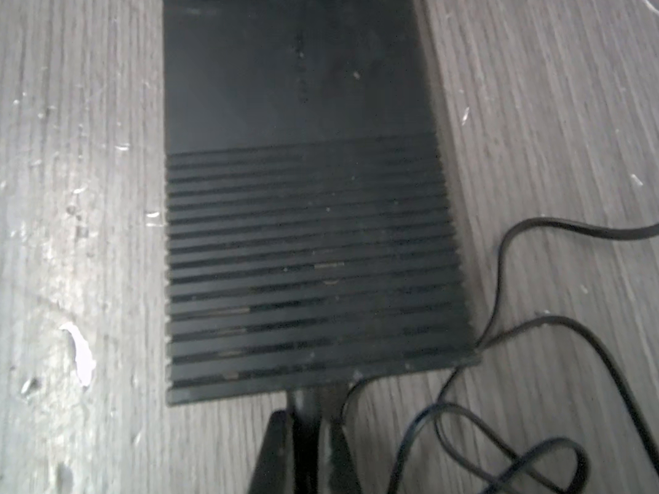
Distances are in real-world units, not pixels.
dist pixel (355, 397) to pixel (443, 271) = 0.041 metres.
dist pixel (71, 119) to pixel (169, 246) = 0.063 metres.
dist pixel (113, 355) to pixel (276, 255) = 0.054 metres.
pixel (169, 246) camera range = 0.089 metres.
